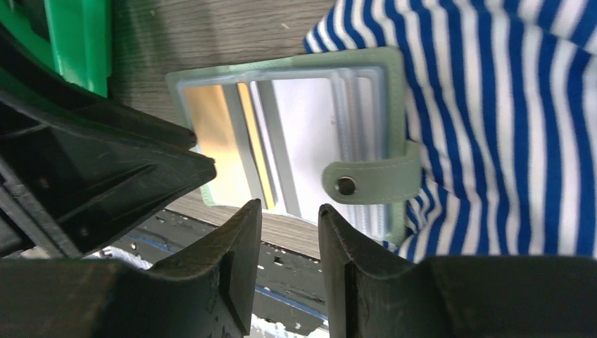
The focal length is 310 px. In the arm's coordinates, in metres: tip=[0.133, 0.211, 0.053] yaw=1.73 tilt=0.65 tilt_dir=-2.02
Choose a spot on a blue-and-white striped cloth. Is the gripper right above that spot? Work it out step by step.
Blue-and-white striped cloth: at (500, 63)
Going straight down, the gripper lands at: (314, 185)
Gap right in the image: about 0.069 m
Gap up in the image: about 0.071 m
Image right, in the arm's axes = (cos(yaw), sin(yaw)) = (cos(1.73), sin(1.73)) = (-0.159, 0.987)
Image up, in the arm's axes = (-sin(yaw), cos(yaw)) = (-0.987, -0.159)
Move = gap right * image right + gap up * image up = 0.069 * (-0.159, 0.987) + 0.071 * (-0.987, -0.159) = (-0.081, 0.057) m
Goal = tip + move = (0.133, 0.211) + (-0.081, 0.057) = (0.052, 0.268) m
Length of the move = sqrt((-0.081)^2 + 0.057^2) = 0.099 m
Lined up (within 0.02 m)? 0.099 >= 0.02, so no
